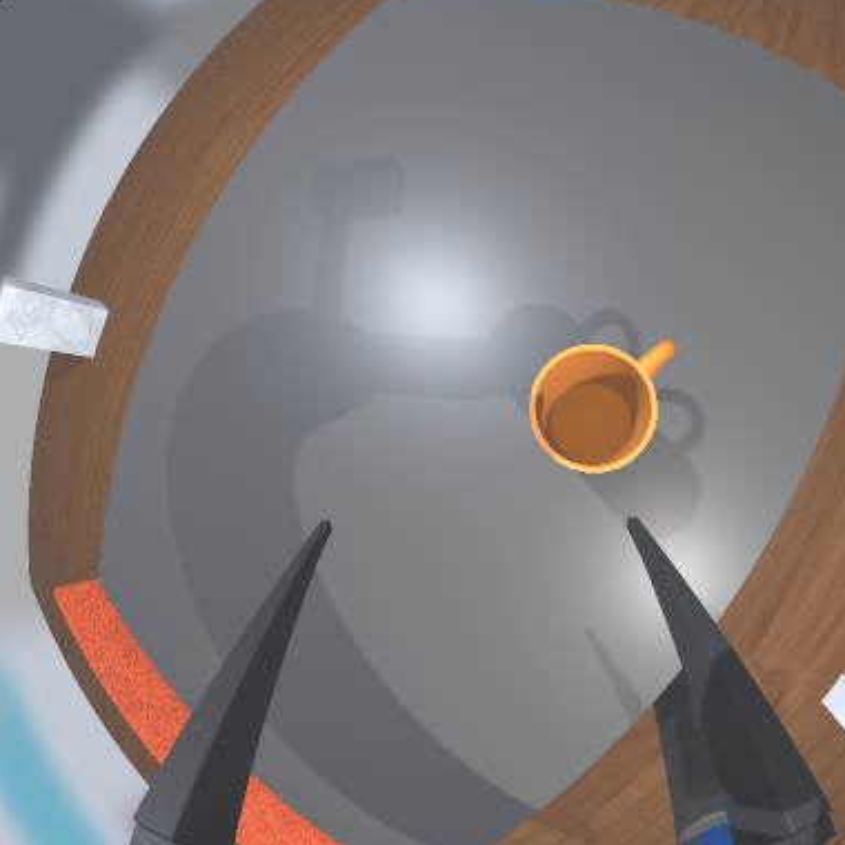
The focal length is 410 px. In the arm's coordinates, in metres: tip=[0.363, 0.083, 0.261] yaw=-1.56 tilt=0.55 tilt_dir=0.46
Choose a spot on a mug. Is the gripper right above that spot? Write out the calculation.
Mug: pixel (597, 405)
Spot straight below the gripper: (541, 486)
Offset right in the image ≈ 0.046 m
Offset up in the image ≈ 0.063 m
Image right, in the arm's axes = (cos(yaw), sin(yaw)) = (cos(-1.56), sin(-1.56)) = (0.011, -1.000)
Image up, in the arm's axes = (-sin(yaw), cos(yaw)) = (1.000, 0.011)
Move = offset right × image right + offset up × image up = 0.046 × (0.011, -1.000) + 0.063 × (1.000, 0.011) = (0.064, -0.045) m
Goal = tip + move = (0.363, 0.083) + (0.064, -0.045) = (0.427, 0.038) m
Distance to move = √(0.064² + (-0.045)²) = 0.078 m
Lined up (within 0.02 m)? 0.078 ≥ 0.02, so no
